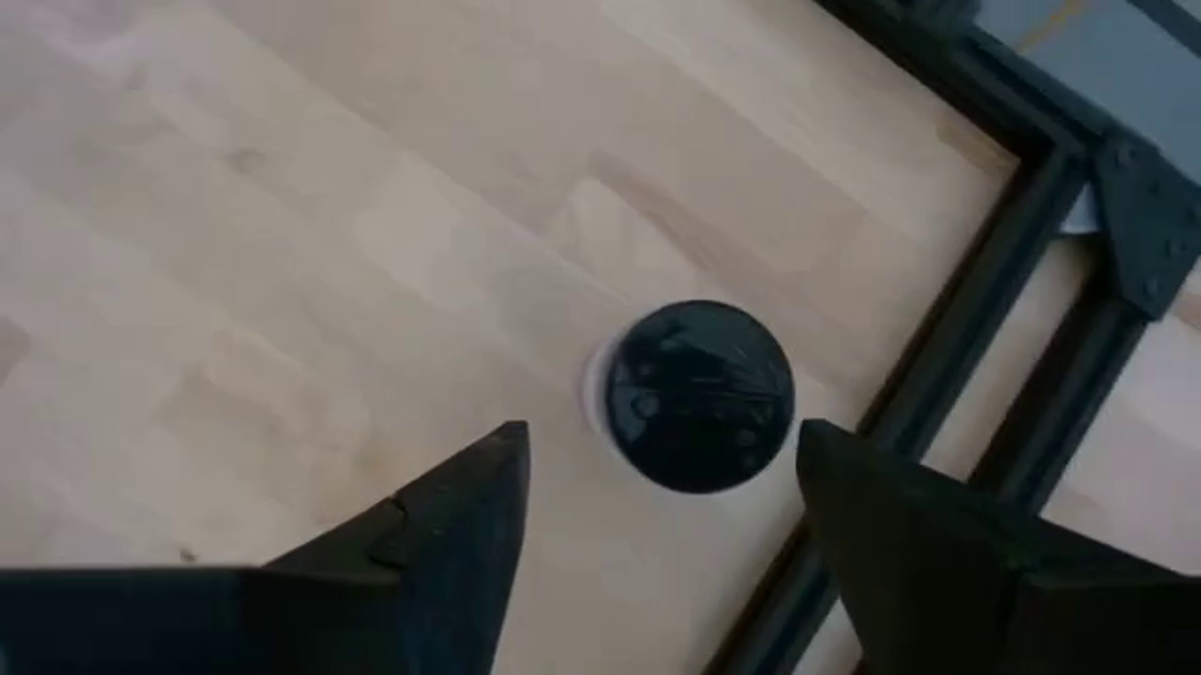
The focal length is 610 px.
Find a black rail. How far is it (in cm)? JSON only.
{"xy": [976, 321], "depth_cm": 25.4}
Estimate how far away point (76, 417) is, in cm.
22.5
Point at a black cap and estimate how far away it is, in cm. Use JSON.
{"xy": [699, 398], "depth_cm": 14.0}
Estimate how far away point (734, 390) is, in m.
0.141
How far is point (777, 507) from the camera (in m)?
0.253
